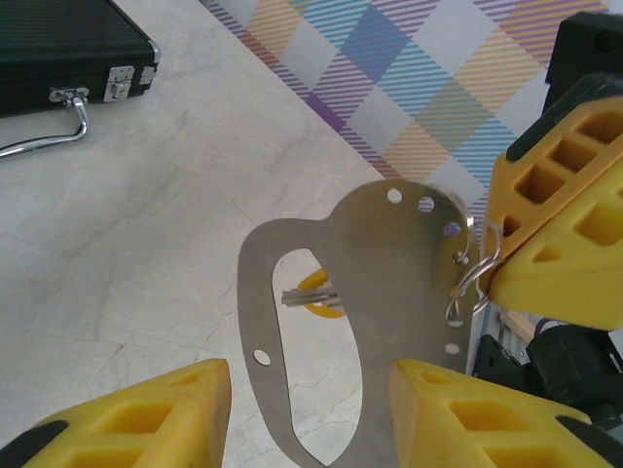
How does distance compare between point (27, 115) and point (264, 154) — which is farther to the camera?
point (264, 154)

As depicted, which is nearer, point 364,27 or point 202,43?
point 202,43

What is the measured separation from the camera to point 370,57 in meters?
0.64

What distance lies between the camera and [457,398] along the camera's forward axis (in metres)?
0.07

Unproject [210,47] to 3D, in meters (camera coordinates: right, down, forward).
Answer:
(-0.146, -0.289, 0.584)

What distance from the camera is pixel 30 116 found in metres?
0.34

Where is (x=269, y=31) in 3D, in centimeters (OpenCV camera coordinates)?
(-6.8, -37.8, 70.6)

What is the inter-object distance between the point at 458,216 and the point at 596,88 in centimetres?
5.9

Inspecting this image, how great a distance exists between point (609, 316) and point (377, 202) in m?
0.07

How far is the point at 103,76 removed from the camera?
35.8 centimetres

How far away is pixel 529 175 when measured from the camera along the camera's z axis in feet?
0.36

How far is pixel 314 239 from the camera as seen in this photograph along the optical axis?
0.396 ft

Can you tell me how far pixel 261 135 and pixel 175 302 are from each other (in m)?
0.28

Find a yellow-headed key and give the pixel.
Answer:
[313, 284]

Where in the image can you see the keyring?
(486,263)

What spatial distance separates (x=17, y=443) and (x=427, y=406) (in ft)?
0.22

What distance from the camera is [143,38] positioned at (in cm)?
38.7

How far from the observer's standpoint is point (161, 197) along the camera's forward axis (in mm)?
365

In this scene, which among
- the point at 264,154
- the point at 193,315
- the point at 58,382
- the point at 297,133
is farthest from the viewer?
the point at 297,133
